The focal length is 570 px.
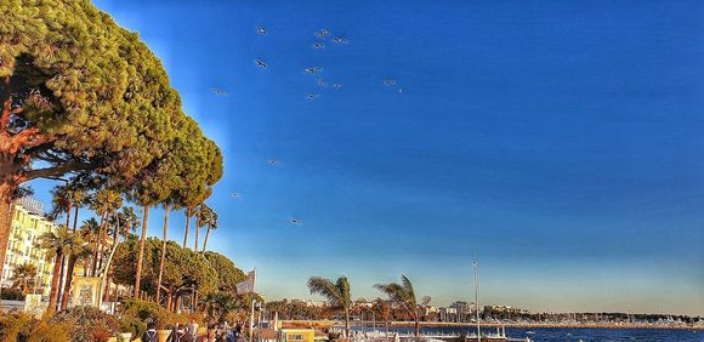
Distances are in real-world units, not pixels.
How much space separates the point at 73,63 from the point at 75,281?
1180 centimetres

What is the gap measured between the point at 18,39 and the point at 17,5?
0.77m

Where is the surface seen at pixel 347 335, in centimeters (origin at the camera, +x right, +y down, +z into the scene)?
(-32, 1216, 4204)

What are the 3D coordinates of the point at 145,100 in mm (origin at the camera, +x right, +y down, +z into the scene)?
(-6555, -2248, 17978)

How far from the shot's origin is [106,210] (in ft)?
146

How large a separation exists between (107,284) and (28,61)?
39958 mm

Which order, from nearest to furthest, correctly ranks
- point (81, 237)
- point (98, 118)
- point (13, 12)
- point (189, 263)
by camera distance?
point (13, 12) < point (98, 118) < point (81, 237) < point (189, 263)

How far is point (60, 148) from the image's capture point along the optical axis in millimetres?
17786

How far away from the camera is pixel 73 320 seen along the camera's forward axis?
55.3 ft

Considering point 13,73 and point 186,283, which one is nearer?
point 13,73

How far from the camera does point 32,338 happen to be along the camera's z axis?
41.2 feet

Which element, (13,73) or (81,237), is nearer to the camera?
(13,73)

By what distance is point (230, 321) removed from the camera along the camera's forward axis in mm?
59322

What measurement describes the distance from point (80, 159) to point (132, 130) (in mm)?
3117

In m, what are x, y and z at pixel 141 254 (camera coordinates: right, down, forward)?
(-15.20, 6.00, 40.95)

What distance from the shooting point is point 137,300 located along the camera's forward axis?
30.4m

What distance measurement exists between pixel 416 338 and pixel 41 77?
29279 millimetres

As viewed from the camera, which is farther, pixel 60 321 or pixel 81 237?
pixel 81 237

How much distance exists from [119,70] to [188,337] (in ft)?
29.8

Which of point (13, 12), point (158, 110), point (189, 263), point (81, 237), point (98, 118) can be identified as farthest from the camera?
point (189, 263)

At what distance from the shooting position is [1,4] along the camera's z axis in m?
12.7

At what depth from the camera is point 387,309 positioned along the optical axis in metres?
66.9

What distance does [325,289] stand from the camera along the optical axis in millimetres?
48184
